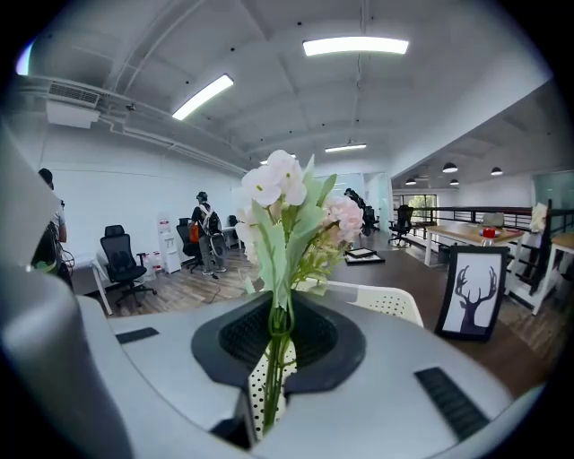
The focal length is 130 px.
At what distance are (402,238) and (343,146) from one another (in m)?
3.153

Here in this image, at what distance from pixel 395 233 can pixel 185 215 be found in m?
6.297

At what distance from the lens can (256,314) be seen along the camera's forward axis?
0.255ft

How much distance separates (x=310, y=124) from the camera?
354.3 centimetres

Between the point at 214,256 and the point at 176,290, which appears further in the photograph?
the point at 214,256

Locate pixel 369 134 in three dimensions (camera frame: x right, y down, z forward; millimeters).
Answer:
(2745, -3000, 3527)

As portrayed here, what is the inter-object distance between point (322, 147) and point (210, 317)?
5.485m

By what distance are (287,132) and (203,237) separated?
13.176 feet

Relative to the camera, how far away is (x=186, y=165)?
2.953 m

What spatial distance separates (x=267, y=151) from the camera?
483.2 centimetres

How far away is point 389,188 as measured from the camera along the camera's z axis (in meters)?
3.926

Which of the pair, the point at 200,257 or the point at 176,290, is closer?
the point at 176,290

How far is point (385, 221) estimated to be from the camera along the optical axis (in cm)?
427.3

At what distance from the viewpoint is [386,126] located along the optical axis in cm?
303.3

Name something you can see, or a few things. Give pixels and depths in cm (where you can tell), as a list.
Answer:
- walls (116, 187)
- flowers (287, 205): 10.1 cm

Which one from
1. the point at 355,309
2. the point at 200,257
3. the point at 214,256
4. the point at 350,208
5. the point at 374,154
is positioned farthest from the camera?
the point at 374,154

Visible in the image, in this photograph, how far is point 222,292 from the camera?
1.750 metres

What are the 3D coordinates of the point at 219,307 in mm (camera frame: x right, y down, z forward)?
(-41, 51, 73)
